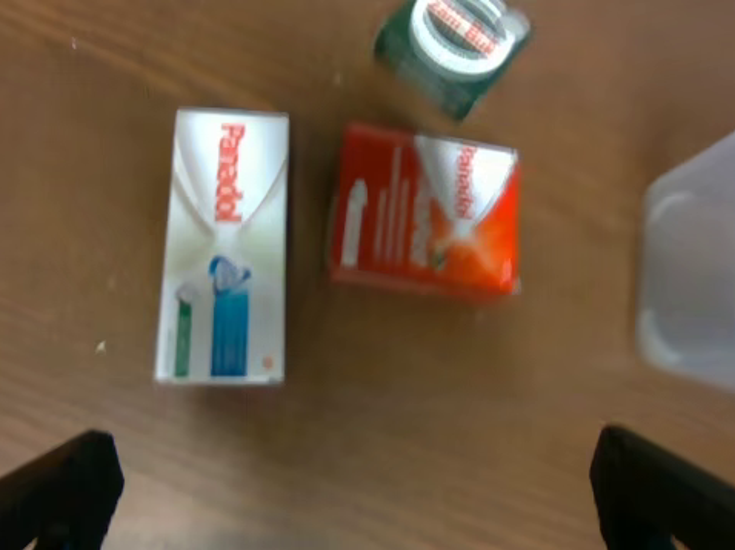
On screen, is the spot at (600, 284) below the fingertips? No.
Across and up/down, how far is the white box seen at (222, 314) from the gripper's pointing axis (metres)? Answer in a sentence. To center the white box seen at (222, 314) on the tool axis, the gripper moves 0.049 metres left and 0.031 metres down.
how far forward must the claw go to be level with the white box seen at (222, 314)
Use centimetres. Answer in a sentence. The remaining forward travel before the fingers are even with the white box seen at (222, 314) is 10.7 centimetres.
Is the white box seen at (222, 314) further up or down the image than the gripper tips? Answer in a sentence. In the image, the white box seen at (222, 314) appears further up.
